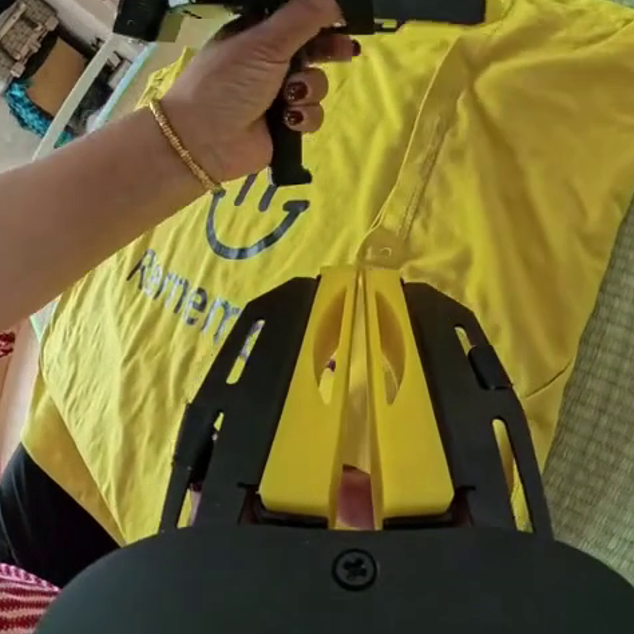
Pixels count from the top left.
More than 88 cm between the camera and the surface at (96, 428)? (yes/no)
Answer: no
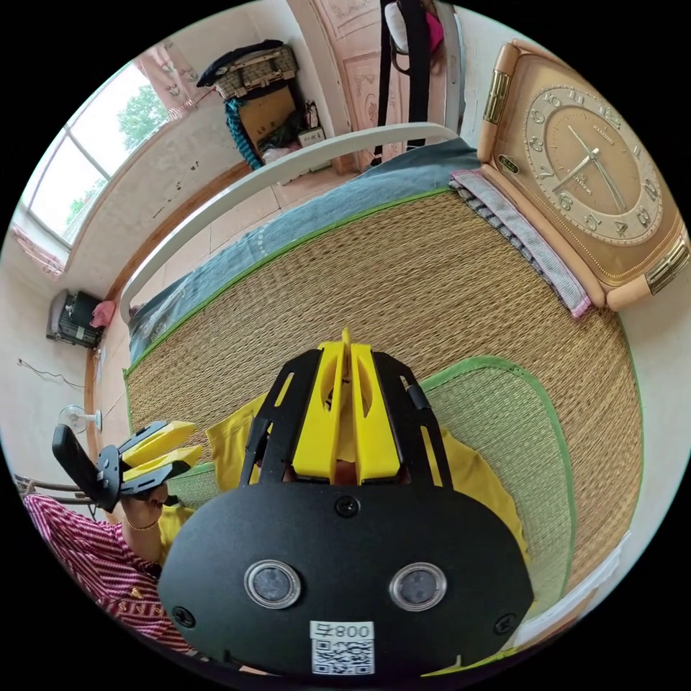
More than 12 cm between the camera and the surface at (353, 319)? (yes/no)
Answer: yes
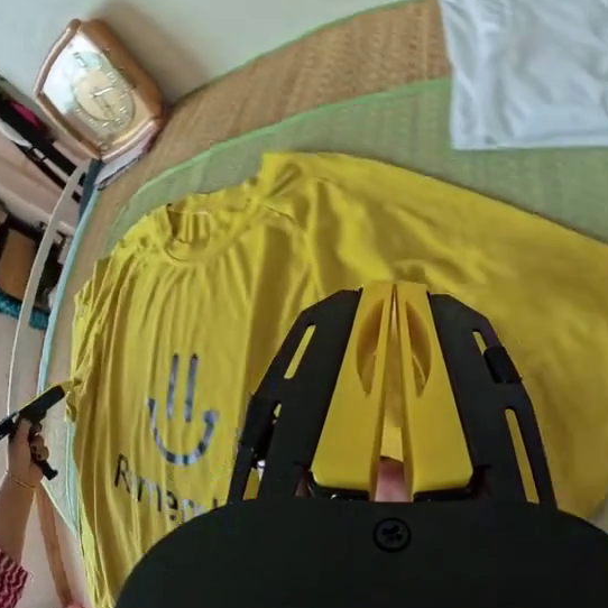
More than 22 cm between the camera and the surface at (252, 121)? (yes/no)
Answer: yes
